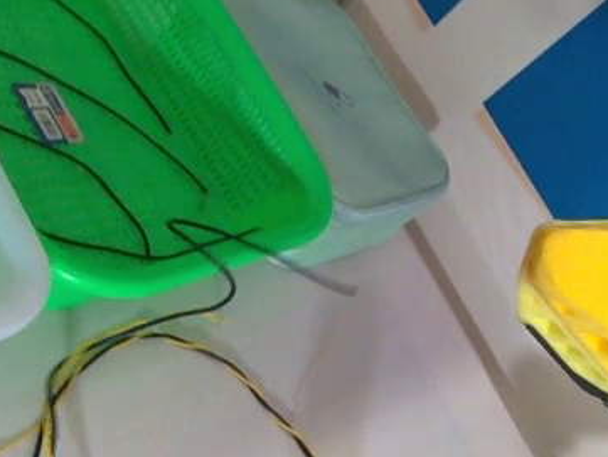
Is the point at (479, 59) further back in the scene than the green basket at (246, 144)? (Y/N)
Y
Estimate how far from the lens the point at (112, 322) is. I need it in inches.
17.8 in, roughly.
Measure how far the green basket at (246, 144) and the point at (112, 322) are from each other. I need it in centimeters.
My estimate is 18.6 cm.
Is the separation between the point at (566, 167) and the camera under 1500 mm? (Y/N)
Y
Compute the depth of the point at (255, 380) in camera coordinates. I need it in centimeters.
It's about 49.8 cm away.
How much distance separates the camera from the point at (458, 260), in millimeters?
Maybe 799 mm.
